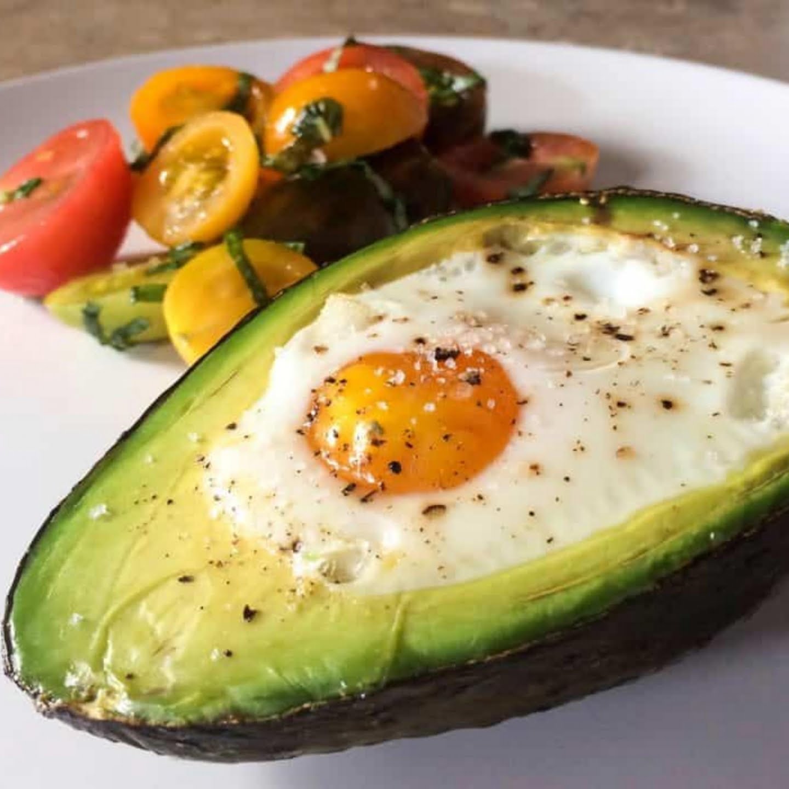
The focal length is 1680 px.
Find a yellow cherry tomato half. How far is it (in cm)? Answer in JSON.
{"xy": [360, 113], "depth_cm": 30.4}
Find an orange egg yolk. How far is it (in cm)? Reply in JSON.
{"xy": [412, 419], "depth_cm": 22.1}
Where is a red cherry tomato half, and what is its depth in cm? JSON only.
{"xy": [520, 166], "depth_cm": 32.7}
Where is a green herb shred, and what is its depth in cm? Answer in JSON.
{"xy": [308, 135], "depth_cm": 30.4}
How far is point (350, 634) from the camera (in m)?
0.207
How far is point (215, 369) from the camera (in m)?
0.235
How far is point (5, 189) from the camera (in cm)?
32.0
